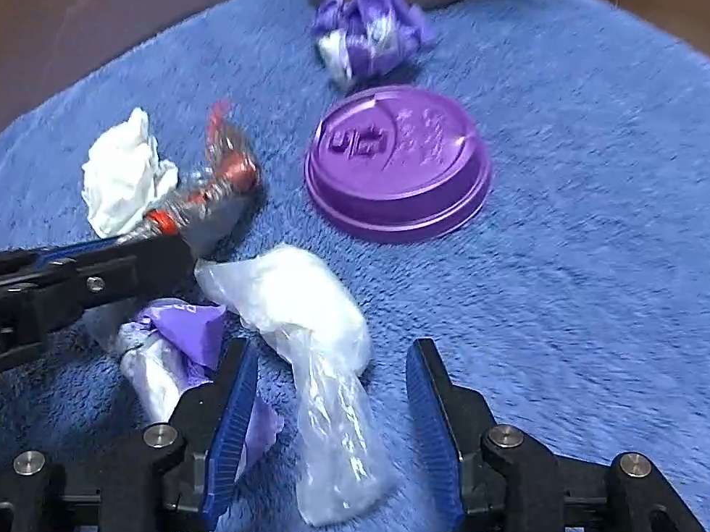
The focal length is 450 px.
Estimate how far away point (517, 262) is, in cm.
15.7
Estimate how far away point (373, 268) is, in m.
0.171
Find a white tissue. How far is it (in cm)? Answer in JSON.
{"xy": [124, 173], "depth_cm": 21.0}
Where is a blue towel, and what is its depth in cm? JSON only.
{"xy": [672, 278], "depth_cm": 13.4}
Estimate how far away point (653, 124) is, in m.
0.181
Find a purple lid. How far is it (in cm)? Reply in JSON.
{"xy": [398, 166], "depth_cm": 17.6}
